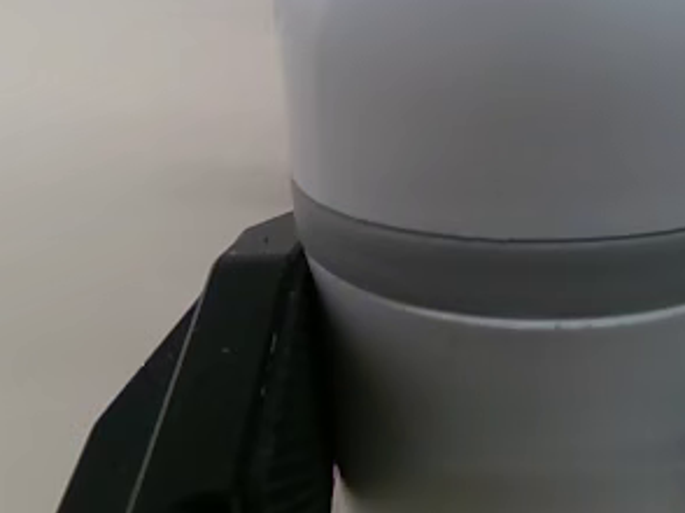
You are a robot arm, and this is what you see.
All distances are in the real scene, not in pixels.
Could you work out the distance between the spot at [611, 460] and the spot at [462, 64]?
Close to 3.4 centimeters.

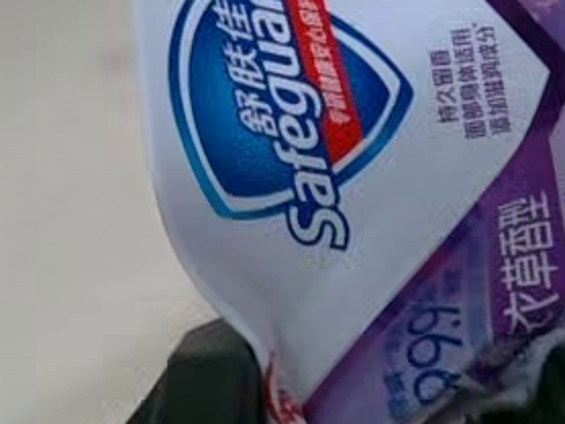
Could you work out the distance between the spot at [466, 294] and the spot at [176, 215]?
Close to 3.2 centimeters.

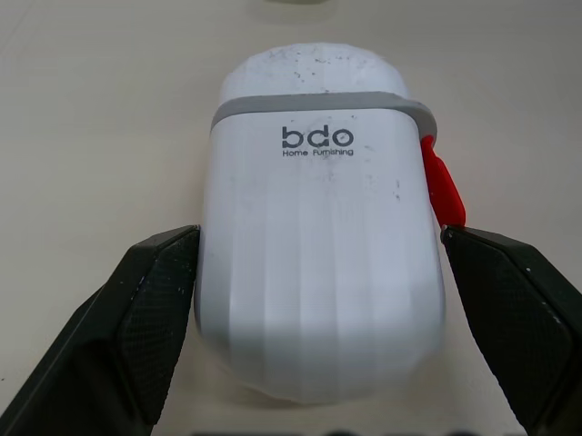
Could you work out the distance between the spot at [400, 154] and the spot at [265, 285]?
Close to 5.0 centimeters.

